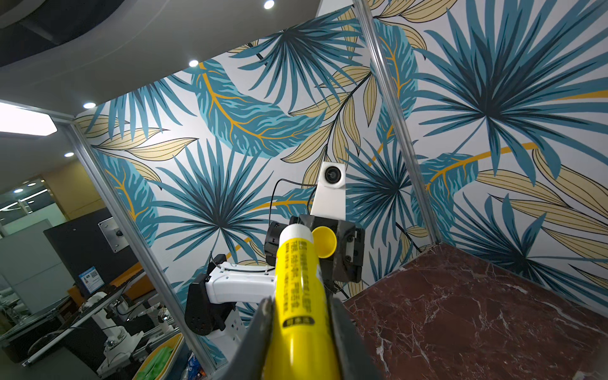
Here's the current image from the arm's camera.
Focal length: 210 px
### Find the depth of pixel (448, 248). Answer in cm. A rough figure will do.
about 84 cm

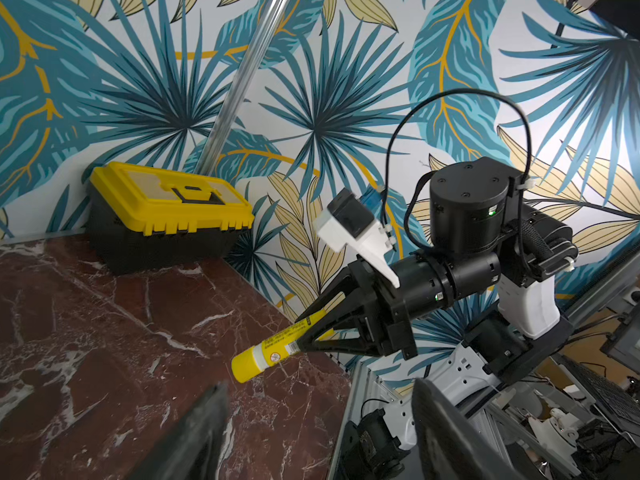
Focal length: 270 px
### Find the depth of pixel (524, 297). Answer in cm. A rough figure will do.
about 32 cm

